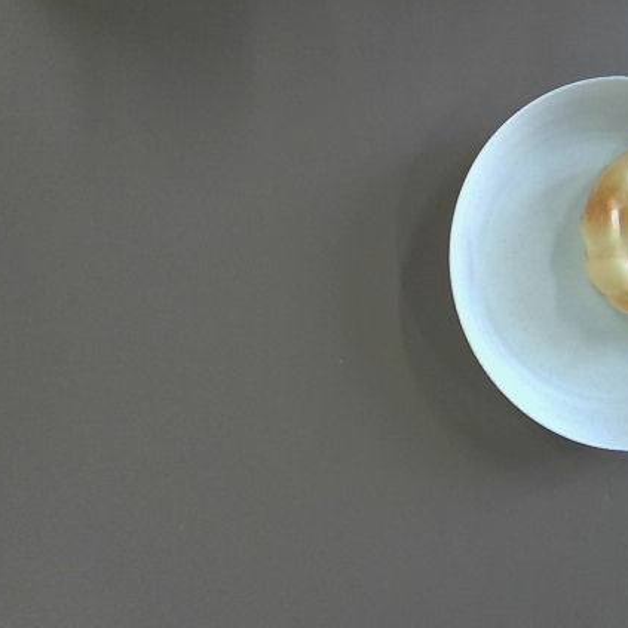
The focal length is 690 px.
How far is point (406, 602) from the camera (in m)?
0.37
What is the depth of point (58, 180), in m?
0.39
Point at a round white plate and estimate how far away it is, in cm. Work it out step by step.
Position in the image: (613, 383)
Endpoints: (625, 77), (625, 449)
Size in pixels = 449 − 77 = 372 px
Real size ≈ 20.8 cm
Depth = focal length × real size ÷ size in pixels = 690 × 20.8 ÷ 372 = 38.6 cm
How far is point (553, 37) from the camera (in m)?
0.42
